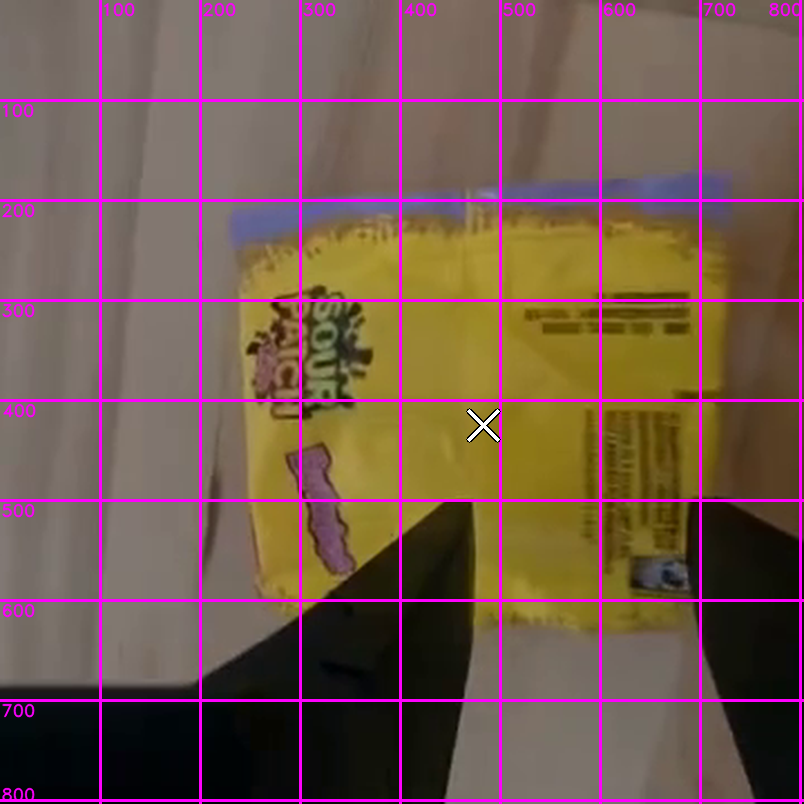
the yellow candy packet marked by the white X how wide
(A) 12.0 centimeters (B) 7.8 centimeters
B
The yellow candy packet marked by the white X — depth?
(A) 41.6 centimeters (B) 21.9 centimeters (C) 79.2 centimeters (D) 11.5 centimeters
D
